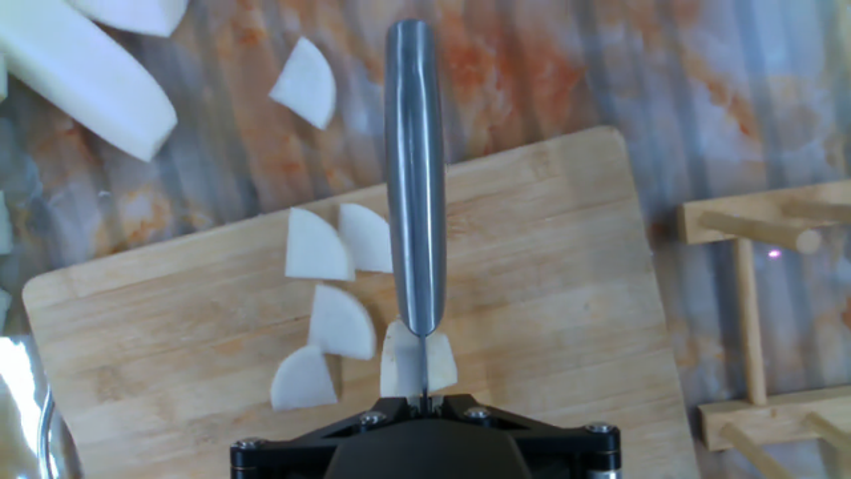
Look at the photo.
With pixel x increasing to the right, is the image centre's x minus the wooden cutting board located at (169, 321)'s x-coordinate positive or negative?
positive
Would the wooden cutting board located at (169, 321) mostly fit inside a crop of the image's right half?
no
